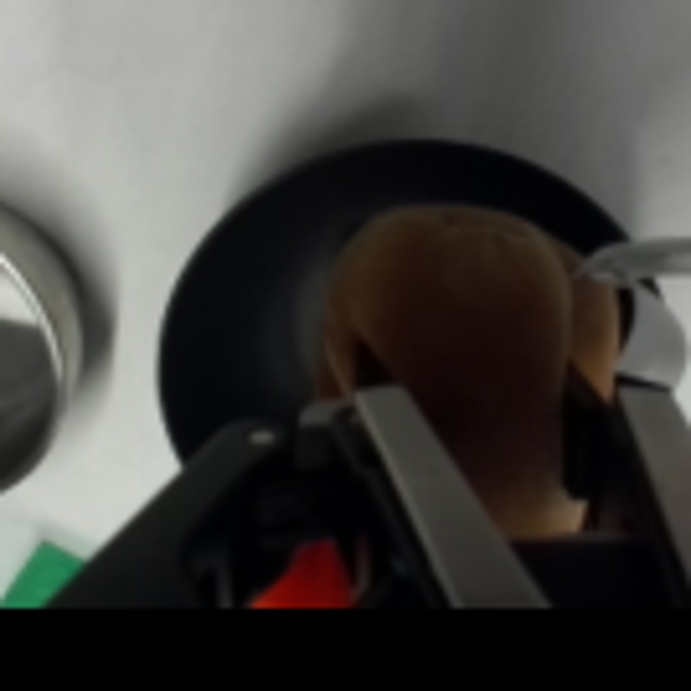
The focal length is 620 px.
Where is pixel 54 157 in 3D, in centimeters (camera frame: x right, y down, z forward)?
(-12.0, -7.8, 25.0)

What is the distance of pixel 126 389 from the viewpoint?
11.59 inches

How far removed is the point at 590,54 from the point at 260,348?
17.5cm

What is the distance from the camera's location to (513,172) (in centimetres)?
19.3

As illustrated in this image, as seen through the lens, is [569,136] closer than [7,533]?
Yes

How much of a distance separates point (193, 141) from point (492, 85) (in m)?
0.120

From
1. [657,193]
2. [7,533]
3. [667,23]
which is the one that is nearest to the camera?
[667,23]

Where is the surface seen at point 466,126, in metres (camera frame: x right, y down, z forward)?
(0.048, -0.087, 0.240)

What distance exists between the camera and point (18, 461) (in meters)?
0.261

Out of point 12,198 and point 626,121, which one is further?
point 12,198

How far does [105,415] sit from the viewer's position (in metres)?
0.301

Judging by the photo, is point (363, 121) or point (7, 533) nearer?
point (363, 121)

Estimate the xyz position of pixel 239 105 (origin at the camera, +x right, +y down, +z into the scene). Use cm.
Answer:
(-4.2, -9.5, 24.0)

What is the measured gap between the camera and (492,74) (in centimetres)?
23.1

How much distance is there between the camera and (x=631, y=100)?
234 millimetres

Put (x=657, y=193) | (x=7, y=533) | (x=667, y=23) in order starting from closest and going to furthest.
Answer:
(x=667, y=23) < (x=657, y=193) < (x=7, y=533)

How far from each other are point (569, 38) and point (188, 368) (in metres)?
0.188

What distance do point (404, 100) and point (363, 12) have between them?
0.036 m

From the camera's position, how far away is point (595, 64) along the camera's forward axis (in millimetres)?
229

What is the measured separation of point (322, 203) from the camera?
23.5 centimetres

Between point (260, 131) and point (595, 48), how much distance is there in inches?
5.19

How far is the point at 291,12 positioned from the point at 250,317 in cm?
11.9

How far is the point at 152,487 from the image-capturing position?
31.8 cm
